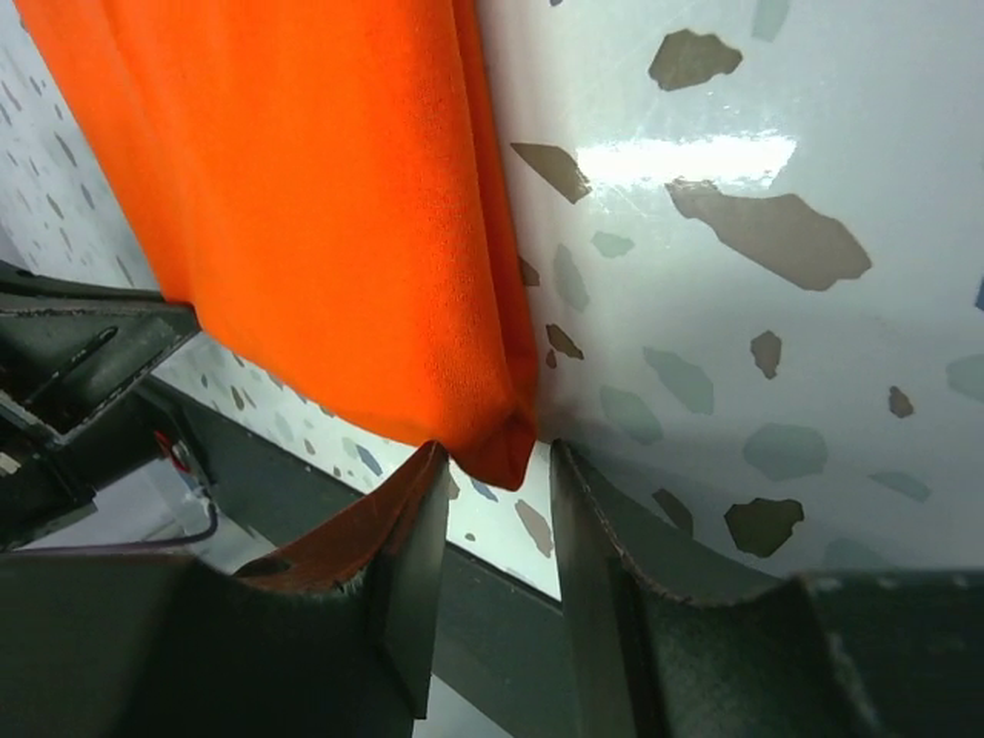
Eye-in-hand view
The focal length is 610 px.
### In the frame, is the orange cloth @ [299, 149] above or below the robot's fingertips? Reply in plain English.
In the frame, the orange cloth @ [299, 149] is above the robot's fingertips.

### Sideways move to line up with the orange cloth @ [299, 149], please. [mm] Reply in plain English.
Laterally, the orange cloth @ [299, 149] lies away from the gripper tips by 47 mm to the left.

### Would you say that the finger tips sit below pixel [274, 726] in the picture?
No.

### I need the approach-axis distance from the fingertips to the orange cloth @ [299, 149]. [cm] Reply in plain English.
Projected onto the approach axis, the distance from the fingertips to the orange cloth @ [299, 149] comes to 4.9 cm.

